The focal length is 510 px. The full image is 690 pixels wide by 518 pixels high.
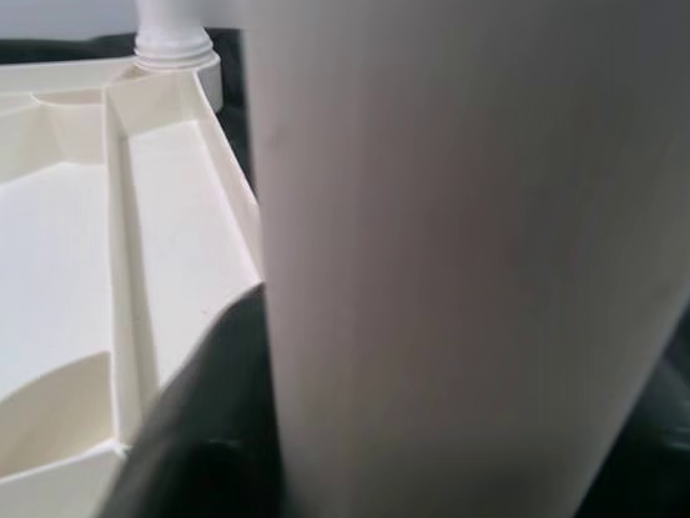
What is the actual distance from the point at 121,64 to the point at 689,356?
1.042 ft

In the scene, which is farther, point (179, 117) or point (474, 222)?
point (179, 117)

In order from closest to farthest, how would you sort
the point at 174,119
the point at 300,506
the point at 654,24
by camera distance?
the point at 654,24
the point at 300,506
the point at 174,119

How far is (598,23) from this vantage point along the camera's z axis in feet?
0.135

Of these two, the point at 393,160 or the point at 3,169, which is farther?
the point at 3,169

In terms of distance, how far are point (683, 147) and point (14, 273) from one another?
225mm

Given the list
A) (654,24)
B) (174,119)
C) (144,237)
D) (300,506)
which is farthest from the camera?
(174,119)

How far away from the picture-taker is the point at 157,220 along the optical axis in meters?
0.230

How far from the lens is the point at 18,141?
26.8 centimetres

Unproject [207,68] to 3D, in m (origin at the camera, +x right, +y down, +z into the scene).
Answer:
(-0.085, -0.118, 0.311)

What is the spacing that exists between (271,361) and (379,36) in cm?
3.8

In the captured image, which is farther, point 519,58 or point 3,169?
point 3,169

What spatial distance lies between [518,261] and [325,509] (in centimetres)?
3.7

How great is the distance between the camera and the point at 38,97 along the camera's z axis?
0.923ft

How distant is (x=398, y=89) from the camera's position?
0.150ft

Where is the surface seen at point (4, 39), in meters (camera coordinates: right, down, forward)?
(-0.275, -0.178, 0.411)

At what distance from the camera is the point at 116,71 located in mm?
293

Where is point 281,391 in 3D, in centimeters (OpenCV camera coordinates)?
(-0.7, 1.5, 5.9)

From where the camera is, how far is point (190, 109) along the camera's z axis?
0.307 meters

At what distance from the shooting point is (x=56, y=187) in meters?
0.255

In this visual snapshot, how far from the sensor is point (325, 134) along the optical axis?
0.164ft
